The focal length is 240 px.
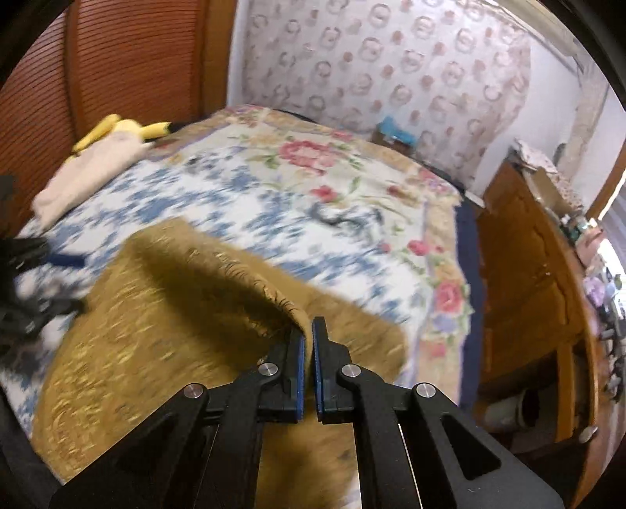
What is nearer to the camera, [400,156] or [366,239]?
[366,239]

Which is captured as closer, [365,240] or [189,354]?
[189,354]

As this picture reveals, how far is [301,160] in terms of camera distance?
939 mm

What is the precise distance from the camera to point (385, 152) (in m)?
1.132

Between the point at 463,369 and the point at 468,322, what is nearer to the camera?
the point at 463,369

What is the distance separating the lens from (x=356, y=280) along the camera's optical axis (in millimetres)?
273

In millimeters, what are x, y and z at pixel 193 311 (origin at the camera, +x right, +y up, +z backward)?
(-94, -44, -183)

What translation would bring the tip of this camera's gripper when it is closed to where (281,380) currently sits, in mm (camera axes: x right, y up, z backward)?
(-10, -4, 56)

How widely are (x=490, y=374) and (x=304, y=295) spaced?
1209 millimetres

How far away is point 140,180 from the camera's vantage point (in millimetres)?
326

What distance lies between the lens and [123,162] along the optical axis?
32.6 cm

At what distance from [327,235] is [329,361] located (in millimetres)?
235

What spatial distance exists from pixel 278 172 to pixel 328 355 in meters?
0.844

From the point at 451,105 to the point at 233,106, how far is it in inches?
59.45

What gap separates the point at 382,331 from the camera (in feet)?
0.693

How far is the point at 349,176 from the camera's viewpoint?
926mm

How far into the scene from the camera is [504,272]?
41.75 inches

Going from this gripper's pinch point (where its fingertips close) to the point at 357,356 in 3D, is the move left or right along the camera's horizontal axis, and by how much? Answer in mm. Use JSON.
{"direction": "right", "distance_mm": 44}

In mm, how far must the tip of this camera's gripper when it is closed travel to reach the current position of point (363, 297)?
145

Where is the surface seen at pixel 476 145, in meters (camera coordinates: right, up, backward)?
(1.296, 0.866, -1.342)

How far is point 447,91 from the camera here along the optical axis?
1199mm

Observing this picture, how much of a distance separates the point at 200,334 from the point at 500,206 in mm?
1903

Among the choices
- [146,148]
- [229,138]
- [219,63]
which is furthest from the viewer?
[219,63]

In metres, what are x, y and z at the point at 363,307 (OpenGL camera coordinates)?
(0.062, -0.053, -0.253)

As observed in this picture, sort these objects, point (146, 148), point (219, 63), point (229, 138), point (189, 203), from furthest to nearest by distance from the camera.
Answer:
point (219, 63), point (229, 138), point (146, 148), point (189, 203)

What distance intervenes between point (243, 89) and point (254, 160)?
5.010 feet

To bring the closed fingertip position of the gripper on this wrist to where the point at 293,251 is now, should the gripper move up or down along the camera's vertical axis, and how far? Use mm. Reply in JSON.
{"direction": "up", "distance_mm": 45}
